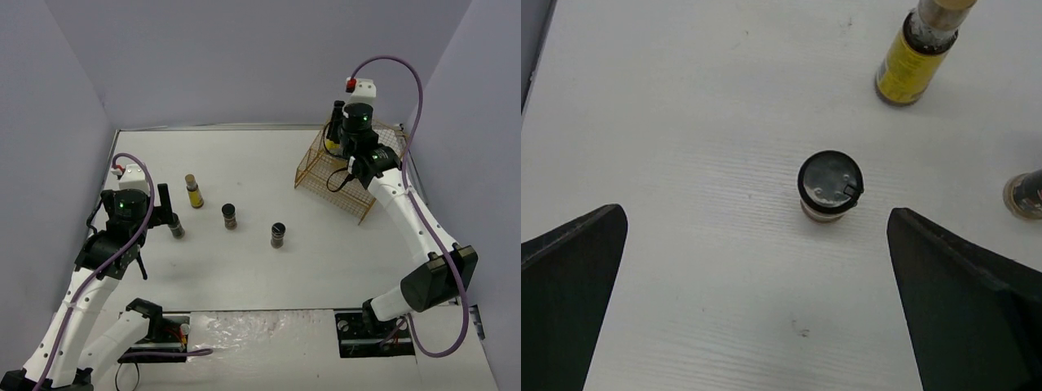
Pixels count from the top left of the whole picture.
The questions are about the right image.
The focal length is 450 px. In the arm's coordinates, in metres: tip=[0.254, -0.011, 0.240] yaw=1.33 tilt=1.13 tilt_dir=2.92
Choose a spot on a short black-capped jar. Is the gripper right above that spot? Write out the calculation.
Short black-capped jar: at (830, 185)
Going straight down, the gripper lands at: (778, 252)
Error right in the picture ≈ 0.035 m
Error up in the picture ≈ 0.034 m
Picture right, in the arm's axes = (cos(yaw), sin(yaw)) = (cos(1.33), sin(1.33)) = (0.238, 0.971)
Picture up, in the arm's axes = (-sin(yaw), cos(yaw)) = (-0.971, 0.238)
Move = error right × picture right + error up × picture up = 0.035 × (0.238, 0.971) + 0.034 × (-0.971, 0.238) = (-0.025, 0.042) m
New position = tip + move = (0.254, -0.011) + (-0.025, 0.042) = (0.229, 0.031) m
Distance to move = √((-0.025)² + 0.042²) = 0.049 m
Lined up (within 0.02 m)? 0.049 ≥ 0.02, so no
